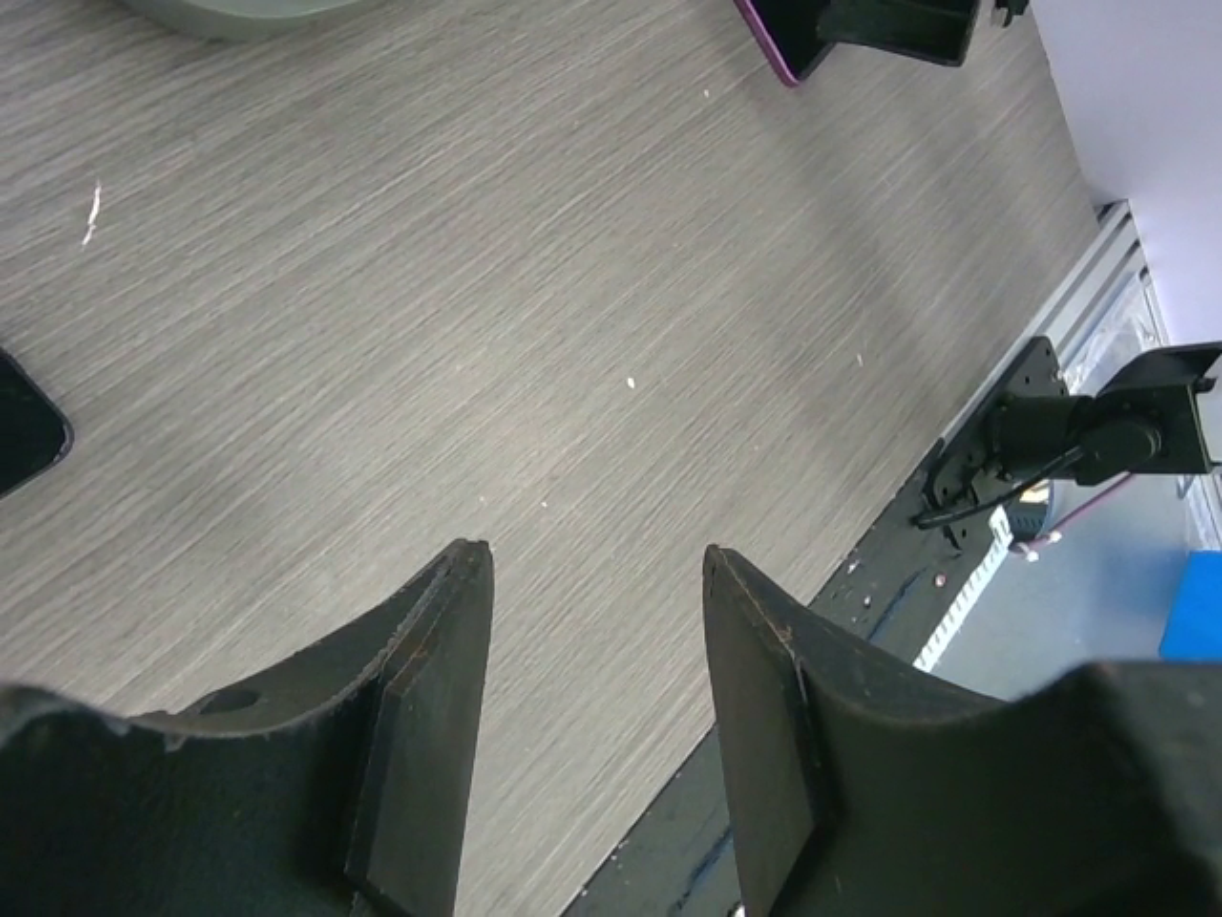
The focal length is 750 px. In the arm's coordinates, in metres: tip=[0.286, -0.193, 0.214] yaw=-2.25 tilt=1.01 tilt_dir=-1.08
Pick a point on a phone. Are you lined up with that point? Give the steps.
Phone: pixel (35, 434)
Going straight down, the gripper lands at: (348, 512)
Gap right in the image ≈ -0.107 m
Gap up in the image ≈ 0.029 m
Image right, in the arm's axes = (cos(yaw), sin(yaw)) = (cos(-2.25), sin(-2.25)) = (-0.628, -0.778)
Image up, in the arm's axes = (-sin(yaw), cos(yaw)) = (0.778, -0.628)
Move = gap right × image right + gap up × image up = -0.107 × (-0.628, -0.778) + 0.029 × (0.778, -0.628) = (0.090, 0.065) m
Target = tip + move = (0.286, -0.193) + (0.090, 0.065) = (0.376, -0.128) m
Length of the move = √(0.090² + 0.065²) = 0.111 m
Lined up (within 0.02 m)? 0.111 ≥ 0.02, so no
